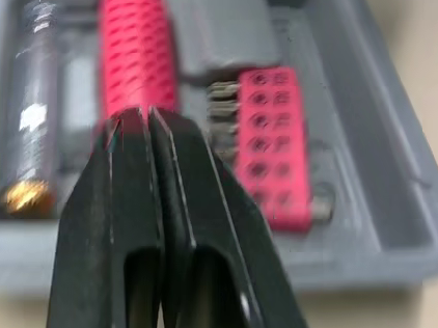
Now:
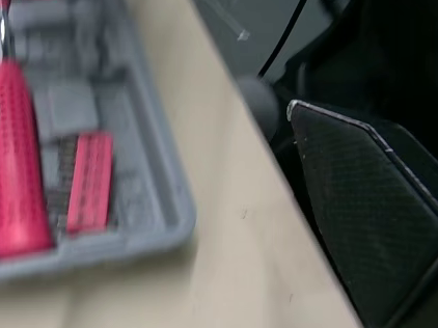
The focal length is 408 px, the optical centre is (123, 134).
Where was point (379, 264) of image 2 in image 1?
on the gripper
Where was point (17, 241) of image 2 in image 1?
hidden
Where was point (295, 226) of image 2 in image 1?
out of view
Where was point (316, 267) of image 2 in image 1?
out of view
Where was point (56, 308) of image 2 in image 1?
out of view
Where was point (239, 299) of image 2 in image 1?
out of view
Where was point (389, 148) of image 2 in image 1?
on the gripper
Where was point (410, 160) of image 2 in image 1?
on the gripper
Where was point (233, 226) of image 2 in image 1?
out of view
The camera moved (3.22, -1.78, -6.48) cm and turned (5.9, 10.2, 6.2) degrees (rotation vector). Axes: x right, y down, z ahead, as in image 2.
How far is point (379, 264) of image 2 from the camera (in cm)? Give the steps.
Match in image 1: it moves with the camera, so can't triangulate
Estimated depth ≈ 6.8 cm
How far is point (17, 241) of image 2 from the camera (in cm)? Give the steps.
Match in image 1: hidden, so can't triangulate
Estimated depth ≈ 16.2 cm
